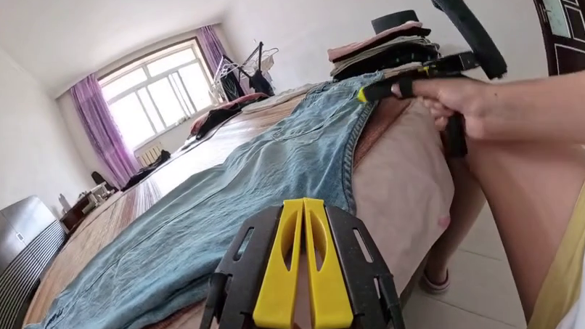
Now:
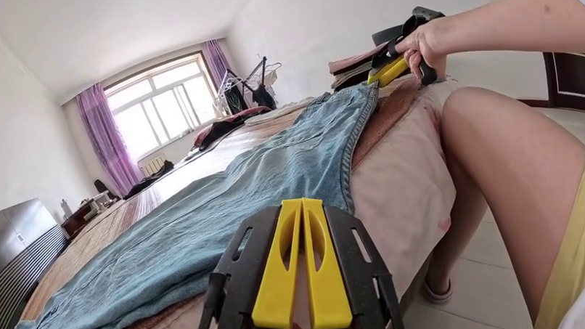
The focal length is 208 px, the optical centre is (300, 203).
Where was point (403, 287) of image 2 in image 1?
[403, 283]
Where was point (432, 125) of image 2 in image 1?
[432, 118]
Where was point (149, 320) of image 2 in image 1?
[156, 326]
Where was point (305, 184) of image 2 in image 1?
[306, 182]
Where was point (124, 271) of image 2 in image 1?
[127, 273]
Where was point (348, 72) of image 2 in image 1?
[348, 60]
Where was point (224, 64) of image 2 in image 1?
[220, 49]
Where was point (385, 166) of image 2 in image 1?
[386, 164]
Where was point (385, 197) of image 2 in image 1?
[386, 197]
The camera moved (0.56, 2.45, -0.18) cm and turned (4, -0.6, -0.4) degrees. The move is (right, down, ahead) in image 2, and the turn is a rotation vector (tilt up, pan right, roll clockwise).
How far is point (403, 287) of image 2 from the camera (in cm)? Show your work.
In image 1: (403, 283)
Lens distortion: too large to triangulate
Estimated depth ≈ 32.8 cm
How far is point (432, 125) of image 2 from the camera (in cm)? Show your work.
In image 1: (432, 118)
Lens distortion: too large to triangulate
Estimated depth ≈ 51.2 cm
